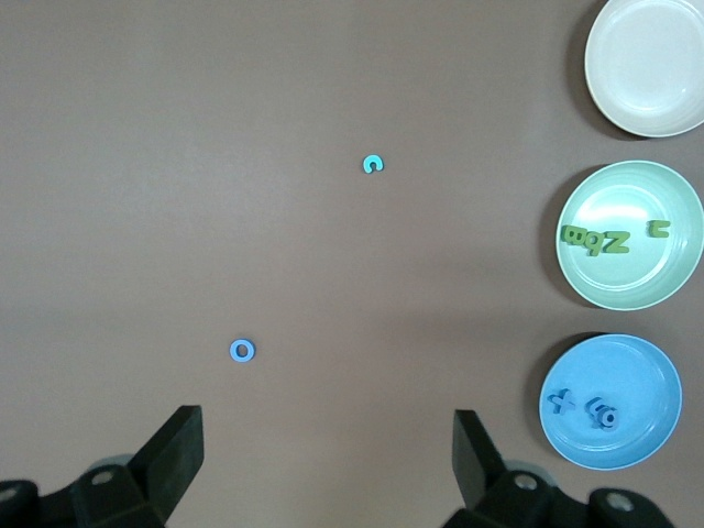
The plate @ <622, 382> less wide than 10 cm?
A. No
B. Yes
A
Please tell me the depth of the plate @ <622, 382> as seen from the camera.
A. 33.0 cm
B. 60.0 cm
B
